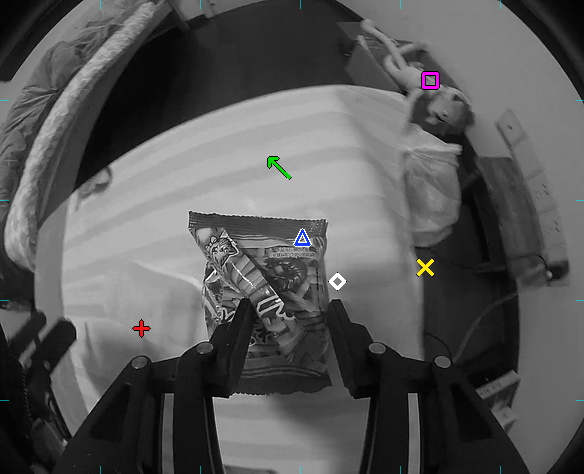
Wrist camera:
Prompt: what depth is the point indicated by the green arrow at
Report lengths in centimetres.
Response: 15.2

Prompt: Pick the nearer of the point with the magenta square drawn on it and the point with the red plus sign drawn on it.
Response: point with the red plus sign drawn on it

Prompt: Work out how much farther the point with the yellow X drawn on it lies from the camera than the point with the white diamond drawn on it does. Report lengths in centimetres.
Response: 38.5

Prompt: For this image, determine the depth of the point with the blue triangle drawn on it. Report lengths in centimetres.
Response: 13.0

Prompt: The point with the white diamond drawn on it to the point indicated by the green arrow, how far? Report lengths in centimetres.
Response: 9.6

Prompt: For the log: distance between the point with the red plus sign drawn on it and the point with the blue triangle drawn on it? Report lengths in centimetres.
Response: 14.6

